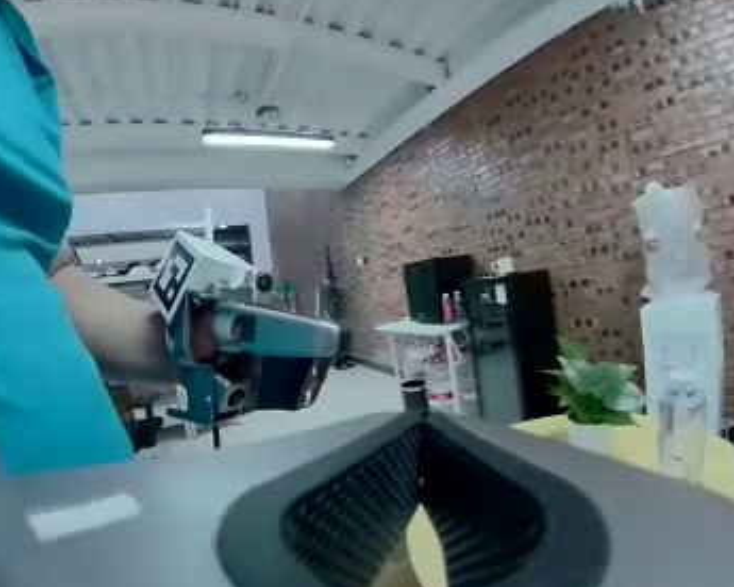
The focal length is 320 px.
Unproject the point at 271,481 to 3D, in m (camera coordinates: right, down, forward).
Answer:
(-0.023, 0.044, 0.072)

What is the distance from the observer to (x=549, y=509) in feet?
0.183

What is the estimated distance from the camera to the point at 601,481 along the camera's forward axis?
0.195ft

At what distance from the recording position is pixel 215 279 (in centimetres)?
28.3

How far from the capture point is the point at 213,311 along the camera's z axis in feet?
0.875

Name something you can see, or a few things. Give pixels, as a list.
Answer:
- bottle [677, 430]

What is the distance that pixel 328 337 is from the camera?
22.3 centimetres

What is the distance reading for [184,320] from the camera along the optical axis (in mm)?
261

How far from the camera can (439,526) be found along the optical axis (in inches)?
4.03

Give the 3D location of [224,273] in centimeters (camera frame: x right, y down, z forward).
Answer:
(-12.9, -1.6, 28.7)

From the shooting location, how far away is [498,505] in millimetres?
72
